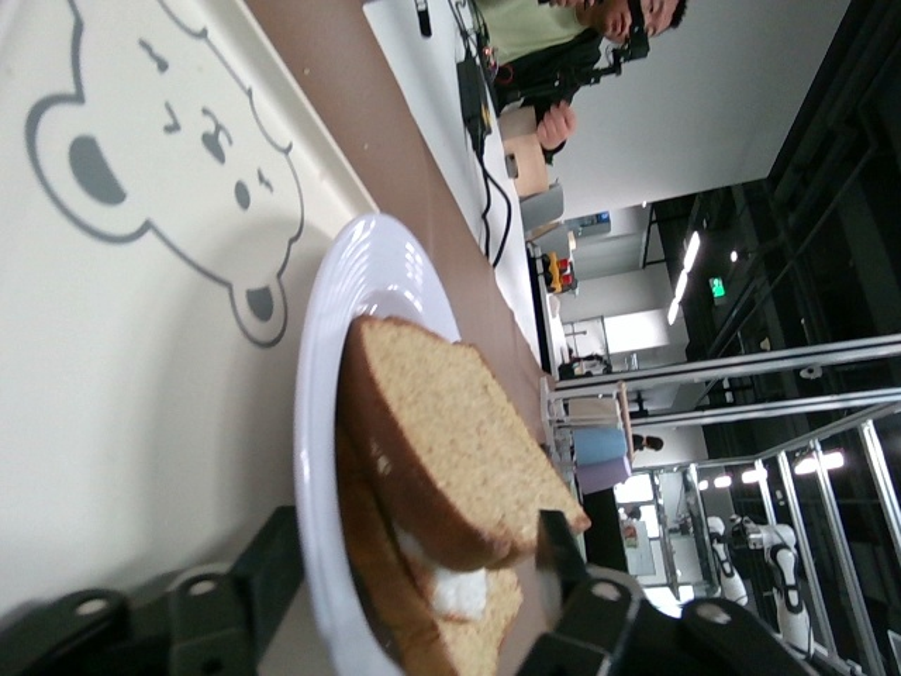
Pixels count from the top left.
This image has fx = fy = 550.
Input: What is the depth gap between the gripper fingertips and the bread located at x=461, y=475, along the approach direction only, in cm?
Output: That'd be 3.1 cm.
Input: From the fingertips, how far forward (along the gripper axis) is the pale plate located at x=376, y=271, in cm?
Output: Looks like 7.7 cm.
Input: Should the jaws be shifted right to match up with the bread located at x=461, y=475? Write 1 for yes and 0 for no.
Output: 1
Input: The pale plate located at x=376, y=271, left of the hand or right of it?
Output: Left, that's it.
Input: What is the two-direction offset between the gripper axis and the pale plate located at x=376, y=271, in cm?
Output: You'd move 2.3 cm to the left and 8.7 cm up.
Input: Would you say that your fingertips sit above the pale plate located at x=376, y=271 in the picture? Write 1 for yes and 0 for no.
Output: 0.
